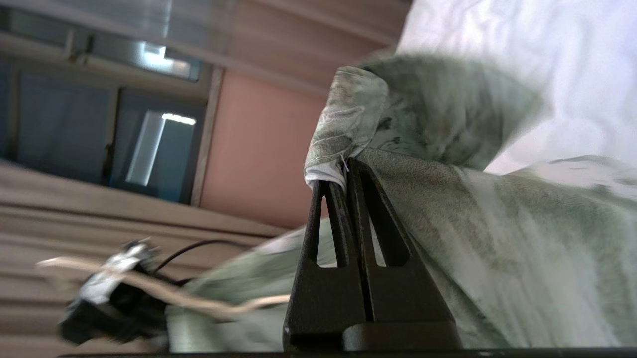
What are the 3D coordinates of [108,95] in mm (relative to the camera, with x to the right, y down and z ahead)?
(-985, -399, 1503)

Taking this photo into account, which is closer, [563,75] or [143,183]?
[563,75]

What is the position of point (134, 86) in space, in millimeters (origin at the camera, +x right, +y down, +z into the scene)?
(-864, -441, 1505)

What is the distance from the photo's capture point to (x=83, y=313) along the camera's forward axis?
0.283m

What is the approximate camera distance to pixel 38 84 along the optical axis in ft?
4.656

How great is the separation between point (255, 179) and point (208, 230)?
350 mm

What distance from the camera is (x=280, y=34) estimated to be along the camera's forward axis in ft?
4.781

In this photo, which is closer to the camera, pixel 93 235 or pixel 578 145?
pixel 578 145

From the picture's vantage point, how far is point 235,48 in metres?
1.433

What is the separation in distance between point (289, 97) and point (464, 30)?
3.597 feet

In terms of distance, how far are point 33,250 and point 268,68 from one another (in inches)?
50.61

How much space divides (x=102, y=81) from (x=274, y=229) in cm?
106.9

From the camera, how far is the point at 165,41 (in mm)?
1360

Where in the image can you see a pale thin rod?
(164, 293)

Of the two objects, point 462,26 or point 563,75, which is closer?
point 563,75

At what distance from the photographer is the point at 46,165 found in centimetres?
156.5

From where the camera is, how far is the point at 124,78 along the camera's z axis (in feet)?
4.866

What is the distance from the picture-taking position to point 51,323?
147.2 cm
